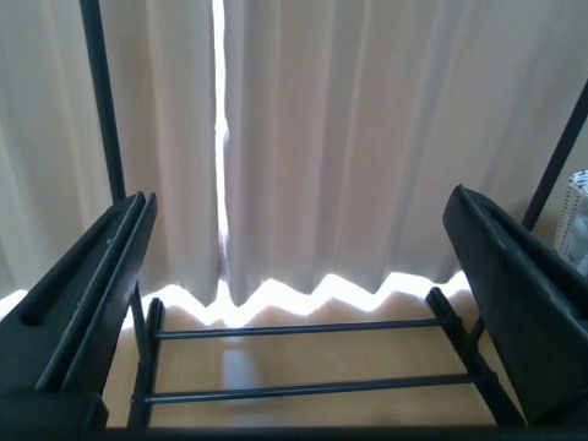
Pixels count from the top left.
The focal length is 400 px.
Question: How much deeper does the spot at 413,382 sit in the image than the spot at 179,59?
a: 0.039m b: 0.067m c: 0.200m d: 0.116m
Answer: c

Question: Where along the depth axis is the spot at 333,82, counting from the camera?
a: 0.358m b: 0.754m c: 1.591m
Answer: b

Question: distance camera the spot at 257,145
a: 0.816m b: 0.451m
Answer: a

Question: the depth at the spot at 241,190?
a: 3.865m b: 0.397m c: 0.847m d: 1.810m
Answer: c

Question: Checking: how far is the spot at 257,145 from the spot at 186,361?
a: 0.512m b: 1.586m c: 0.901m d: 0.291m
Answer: a

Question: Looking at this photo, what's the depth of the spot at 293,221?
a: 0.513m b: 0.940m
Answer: b

